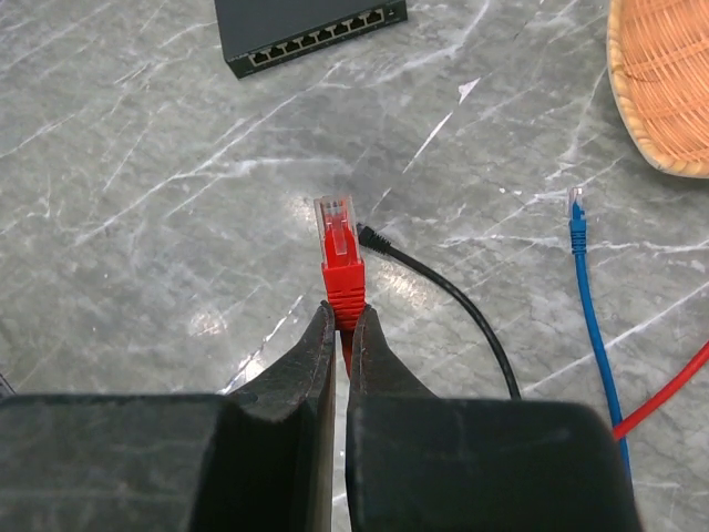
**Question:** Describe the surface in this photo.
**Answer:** It is a grey, marble-patterned surface with white veins.

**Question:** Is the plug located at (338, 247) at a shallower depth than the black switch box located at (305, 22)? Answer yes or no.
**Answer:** Yes

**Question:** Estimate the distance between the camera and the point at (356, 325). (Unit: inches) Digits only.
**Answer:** 5

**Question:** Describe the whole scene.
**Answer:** A dark two-fingered gripper holds a red network cable by its connector above a grey marble-patterned surface. A black cable and a blue cable lie nearby, with part of a red cable crossing the blue one at the right. A black network switch with a row of ports is at the top, and part of a woven basket shows in the upper right corner.

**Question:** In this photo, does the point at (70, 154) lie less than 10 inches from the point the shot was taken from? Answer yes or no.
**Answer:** No

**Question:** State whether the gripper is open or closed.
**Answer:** Closed on a red cable connector

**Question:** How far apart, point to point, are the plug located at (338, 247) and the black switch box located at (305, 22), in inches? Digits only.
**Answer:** 12

